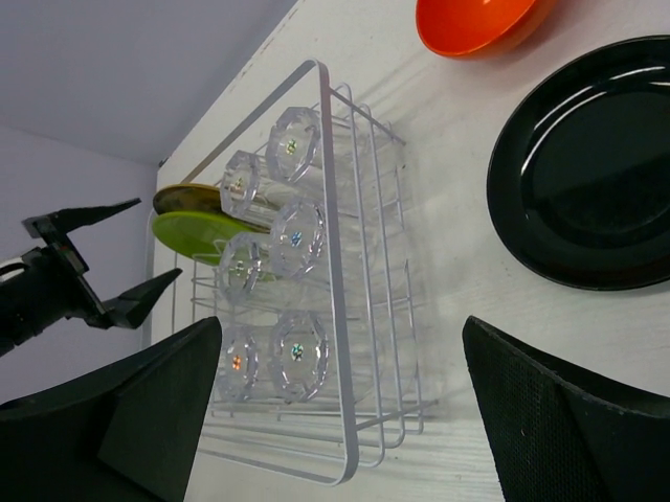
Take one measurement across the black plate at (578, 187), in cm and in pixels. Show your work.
Real size ≈ 14.5 cm
Edges: (578, 59), (578, 287)
Apparent size = 287 - 59 = 228 px
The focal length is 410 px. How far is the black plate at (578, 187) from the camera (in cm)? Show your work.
Distance = focal length · real size / apparent size = 410 · 14.5 / 228 = 26.1 cm
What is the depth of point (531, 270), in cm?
26.8
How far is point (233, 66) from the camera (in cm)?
72.4
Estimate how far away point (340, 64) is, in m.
0.483
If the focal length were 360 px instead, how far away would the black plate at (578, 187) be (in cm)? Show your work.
Distance = focal length · real size / apparent size = 360 · 14.5 / 228 = 22.9 cm
